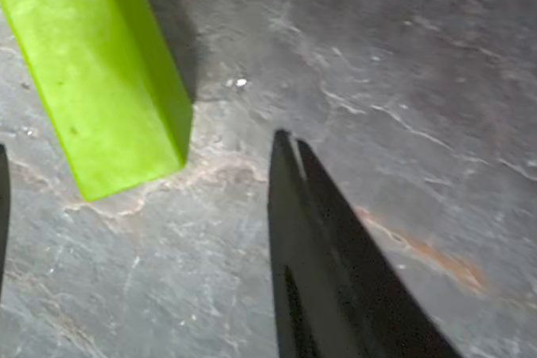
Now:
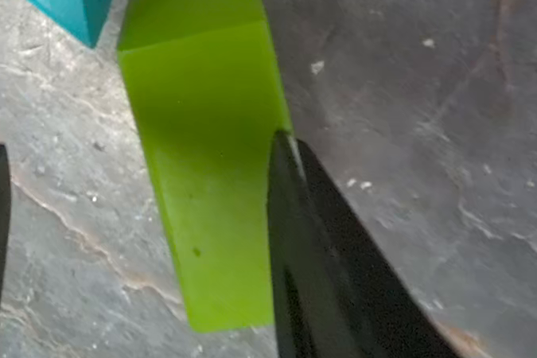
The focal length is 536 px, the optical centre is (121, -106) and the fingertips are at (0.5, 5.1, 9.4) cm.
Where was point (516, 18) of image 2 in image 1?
out of view
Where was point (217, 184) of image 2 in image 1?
[78, 69]
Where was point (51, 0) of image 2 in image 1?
out of view
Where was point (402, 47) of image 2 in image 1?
out of view
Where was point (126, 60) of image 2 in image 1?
out of view
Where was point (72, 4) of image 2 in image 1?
out of view
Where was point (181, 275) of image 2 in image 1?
[69, 156]
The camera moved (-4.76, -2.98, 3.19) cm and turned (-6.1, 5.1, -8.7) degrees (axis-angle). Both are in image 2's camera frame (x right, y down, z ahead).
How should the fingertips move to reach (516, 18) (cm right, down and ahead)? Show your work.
In image 1: out of view, so can't triangulate
Depth by eye ≈ 12.4 cm
Right of the camera ≈ 9.2 cm
Down from the camera ≈ 2.7 cm
From the fingertips = (right, down, depth) − fingertips = (9.2, 2.7, 12.4) − (0.5, 5.1, 9.4) = (8.7, -2.4, 3.0) cm
Would the fingertips close on that exact spot? no
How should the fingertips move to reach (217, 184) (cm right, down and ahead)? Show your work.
In image 1: (78, 69)
Lens distortion: small
With the camera's turn undone = (78, 69) rotated by (6.1, -5.1, 8.7) degrees = (10, -2)
Shift in x = 10 − 217 = -207 px
Pixels from centre = 10 − 121 = -111 px
Depth = (focal length × move right − pixels from centre × move ahead) / shift = (536 × (-4.76) − (-111) × 3.19) / (-207) = (-2551.36 − (-354.09)) / (-207) = -2197.27 / (-207) = 10.6 cm
Right of the camera ≈ 1.9 cm
Down from the camera ≈ 5.4 cm
From the fingertips = (right, down, depth) − fingertips = (1.9, 5.4, 10.6) − (0.5, 5.1, 9.4) = (1.4, 0.3, 1.2) cm
Would the fingertips close on that exact spot? maybe
